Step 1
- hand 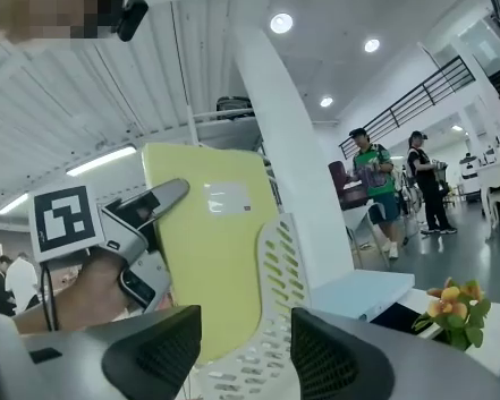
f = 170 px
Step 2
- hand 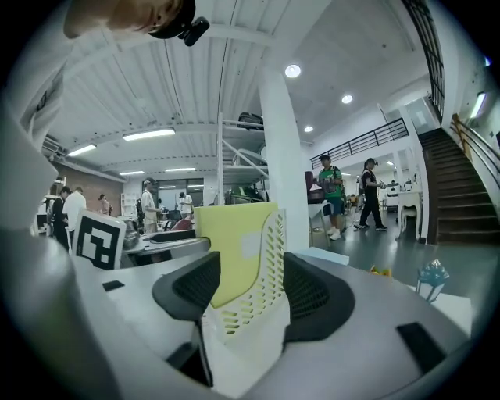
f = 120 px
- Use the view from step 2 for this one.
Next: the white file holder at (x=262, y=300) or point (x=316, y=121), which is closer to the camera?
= white file holder at (x=262, y=300)
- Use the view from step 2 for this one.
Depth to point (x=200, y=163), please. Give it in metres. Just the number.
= 4.575
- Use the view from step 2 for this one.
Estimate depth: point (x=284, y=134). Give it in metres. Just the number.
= 0.958
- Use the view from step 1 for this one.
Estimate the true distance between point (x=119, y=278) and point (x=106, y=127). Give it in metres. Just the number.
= 2.860
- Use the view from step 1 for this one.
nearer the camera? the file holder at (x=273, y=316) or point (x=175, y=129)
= file holder at (x=273, y=316)
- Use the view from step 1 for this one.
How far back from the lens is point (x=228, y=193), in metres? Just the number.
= 0.275
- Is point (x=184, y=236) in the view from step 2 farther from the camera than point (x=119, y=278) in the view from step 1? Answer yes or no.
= yes
